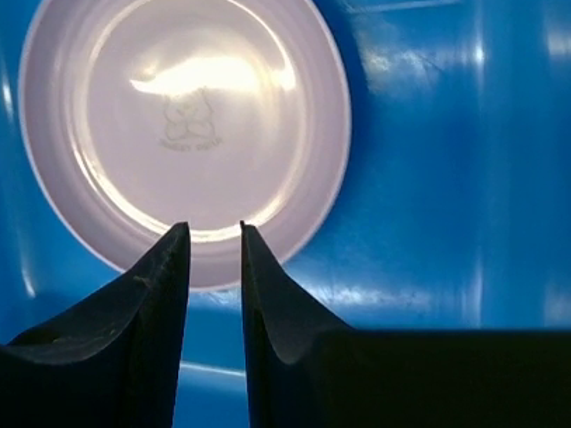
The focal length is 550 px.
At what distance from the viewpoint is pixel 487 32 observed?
0.861 feet

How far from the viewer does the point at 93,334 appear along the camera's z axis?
7.7cm

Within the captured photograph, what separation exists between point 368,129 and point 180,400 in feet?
0.672

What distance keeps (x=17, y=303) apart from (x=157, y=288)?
1.073 feet

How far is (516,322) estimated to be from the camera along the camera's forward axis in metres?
0.300

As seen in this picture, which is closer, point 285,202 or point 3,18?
point 285,202

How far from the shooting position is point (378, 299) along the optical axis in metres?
0.318

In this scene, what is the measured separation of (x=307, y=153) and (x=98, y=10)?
5.65 inches

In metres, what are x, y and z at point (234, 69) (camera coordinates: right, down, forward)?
(-0.028, -0.080, 0.297)

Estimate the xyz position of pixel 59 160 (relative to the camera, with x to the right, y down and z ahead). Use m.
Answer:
(-0.139, -0.032, 0.326)

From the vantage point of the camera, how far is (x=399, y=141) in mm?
290

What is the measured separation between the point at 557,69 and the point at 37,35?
0.895ft

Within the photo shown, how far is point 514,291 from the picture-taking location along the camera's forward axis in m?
0.296

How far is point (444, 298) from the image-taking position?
0.308 metres

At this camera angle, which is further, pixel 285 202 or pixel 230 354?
pixel 230 354

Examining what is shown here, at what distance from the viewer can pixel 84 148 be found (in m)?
0.329

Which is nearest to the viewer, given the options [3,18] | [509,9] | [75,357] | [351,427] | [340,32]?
[351,427]

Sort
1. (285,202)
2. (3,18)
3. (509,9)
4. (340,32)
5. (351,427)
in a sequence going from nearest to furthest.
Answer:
1. (351,427)
2. (509,9)
3. (340,32)
4. (285,202)
5. (3,18)

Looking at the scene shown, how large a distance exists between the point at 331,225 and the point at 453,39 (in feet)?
0.379

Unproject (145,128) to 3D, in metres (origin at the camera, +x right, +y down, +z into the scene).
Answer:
(-0.083, -0.051, 0.319)

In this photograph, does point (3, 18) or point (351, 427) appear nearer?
point (351, 427)

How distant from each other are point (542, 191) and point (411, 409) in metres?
0.273

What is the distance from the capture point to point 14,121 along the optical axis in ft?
1.144
